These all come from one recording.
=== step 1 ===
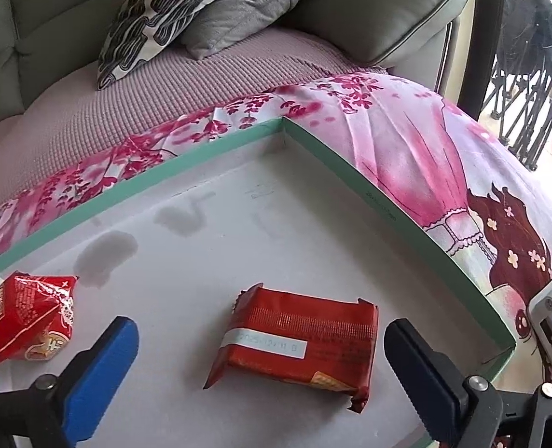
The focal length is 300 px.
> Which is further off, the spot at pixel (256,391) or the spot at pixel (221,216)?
The spot at pixel (221,216)
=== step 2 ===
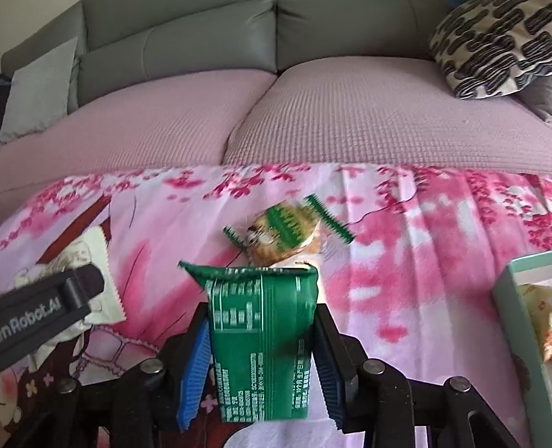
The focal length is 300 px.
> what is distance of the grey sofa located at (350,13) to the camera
Around 64.2 cm
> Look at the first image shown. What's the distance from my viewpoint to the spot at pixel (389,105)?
Around 28.2 cm
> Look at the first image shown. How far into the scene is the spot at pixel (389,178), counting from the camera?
Around 21.3 cm
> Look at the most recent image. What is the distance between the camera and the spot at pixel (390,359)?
Around 14.0 cm
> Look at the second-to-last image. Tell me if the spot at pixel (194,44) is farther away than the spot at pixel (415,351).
Yes
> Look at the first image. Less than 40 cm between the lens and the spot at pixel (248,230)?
Yes
